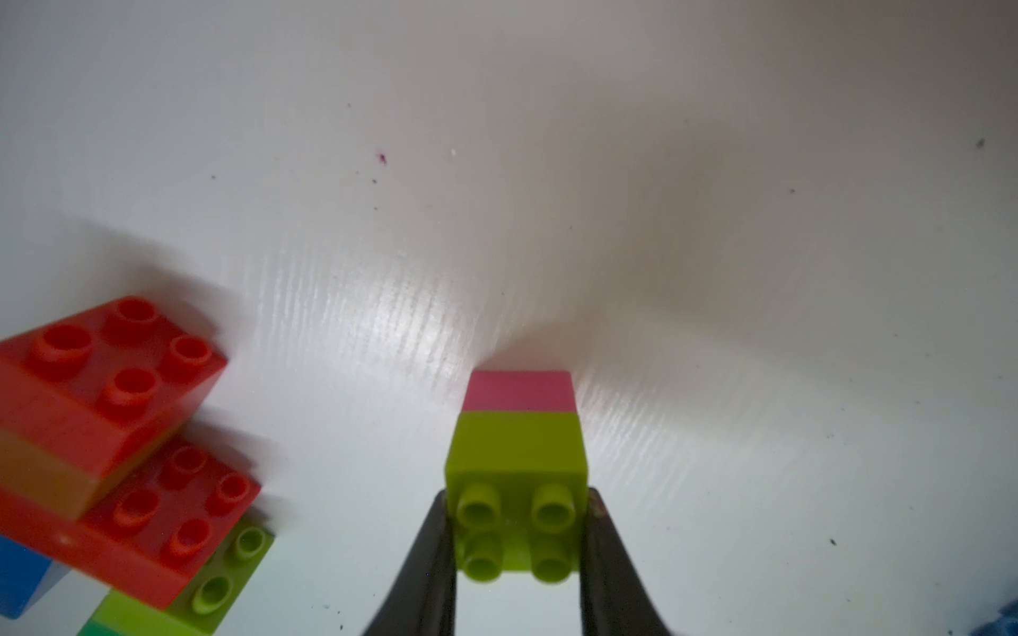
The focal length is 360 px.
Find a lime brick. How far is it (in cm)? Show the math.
Pixel: (517, 458)
Endpoints: (447, 495), (586, 497)
Apparent size = sqrt((586 - 447)**2 + (497 - 495)**2) = 139 px
Actual size ~ 3.1 cm
Distance from the camera = focal length * actual size / apparent size = 360 * 3.1 / 139 = 8.0 cm
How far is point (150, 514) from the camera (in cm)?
10.3
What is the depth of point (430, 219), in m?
0.093
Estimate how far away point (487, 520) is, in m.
0.079
